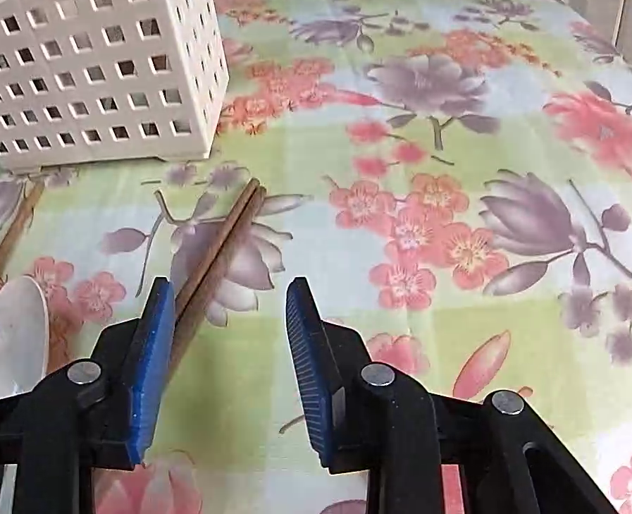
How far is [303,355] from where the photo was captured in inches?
4.00

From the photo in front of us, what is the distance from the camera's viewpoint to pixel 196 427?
0.447 feet

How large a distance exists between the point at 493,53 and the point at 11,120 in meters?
0.32

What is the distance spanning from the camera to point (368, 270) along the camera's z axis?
17.2cm

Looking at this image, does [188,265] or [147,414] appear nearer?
[147,414]

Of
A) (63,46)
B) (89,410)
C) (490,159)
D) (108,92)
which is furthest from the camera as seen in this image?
(490,159)

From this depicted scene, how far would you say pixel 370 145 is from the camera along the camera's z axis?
21.8 centimetres

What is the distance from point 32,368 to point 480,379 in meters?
0.16

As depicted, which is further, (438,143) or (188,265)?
(438,143)

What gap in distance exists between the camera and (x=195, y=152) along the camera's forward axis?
0.693ft

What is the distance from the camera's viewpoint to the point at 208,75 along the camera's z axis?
0.670ft

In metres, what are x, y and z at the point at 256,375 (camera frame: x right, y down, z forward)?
(-0.019, 0.042, 0.148)

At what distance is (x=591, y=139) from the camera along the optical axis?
0.21 meters

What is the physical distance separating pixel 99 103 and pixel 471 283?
187 millimetres

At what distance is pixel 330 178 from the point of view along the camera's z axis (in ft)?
0.67

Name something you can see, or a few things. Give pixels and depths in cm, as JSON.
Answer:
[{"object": "basket", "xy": [64, 45], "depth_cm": 15.3}, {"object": "table", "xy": [543, 158], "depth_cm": 20.4}]

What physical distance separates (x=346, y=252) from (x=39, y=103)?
0.17 metres

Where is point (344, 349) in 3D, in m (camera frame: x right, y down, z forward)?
(0.007, 0.021, 0.096)
